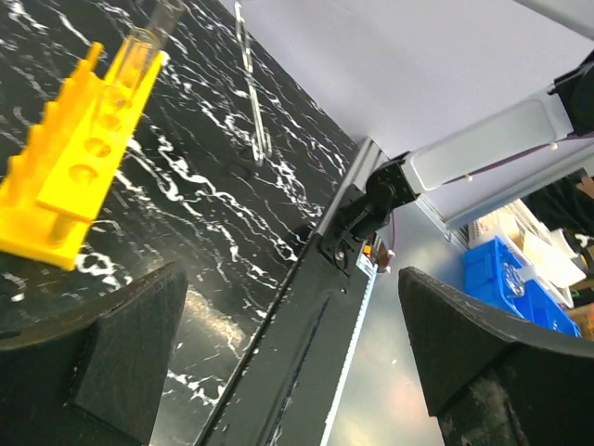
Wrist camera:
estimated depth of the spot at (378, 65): 0.751 m
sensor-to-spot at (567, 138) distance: 0.410 m
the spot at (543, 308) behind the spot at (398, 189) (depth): 0.333 m
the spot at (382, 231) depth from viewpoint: 0.695 m
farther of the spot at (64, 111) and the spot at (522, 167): The spot at (522, 167)
